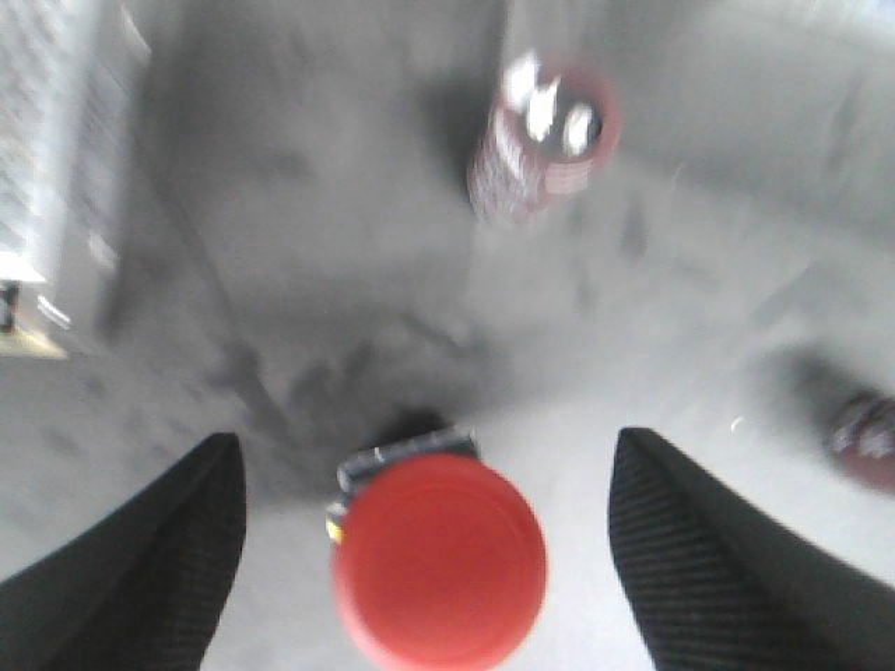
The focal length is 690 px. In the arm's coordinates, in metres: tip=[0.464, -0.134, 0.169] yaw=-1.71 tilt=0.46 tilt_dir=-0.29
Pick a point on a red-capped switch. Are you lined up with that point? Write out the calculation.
Red-capped switch: at (437, 573)
Going straight down, the gripper lands at: (428, 467)
Error right in the picture ≈ 0.002 m
Error up in the picture ≈ -0.019 m
Picture right, in the arm's axes = (cos(yaw), sin(yaw)) = (cos(-1.71), sin(-1.71)) = (-0.139, -0.990)
Picture up, in the arm's axes = (-sin(yaw), cos(yaw)) = (0.990, -0.139)
Move = error right × picture right + error up × picture up = 0.002 × (-0.139, -0.990) + (-0.019) × (0.990, -0.139) = (-0.019, 0.001) m
Target = tip + move = (0.464, -0.134) + (-0.019, 0.001) = (0.445, -0.133) m
Length of the move = √((-0.019)² + 0.001²) = 0.019 m
Lined up (within 0.02 m)? 0.019 < 0.02, so yes
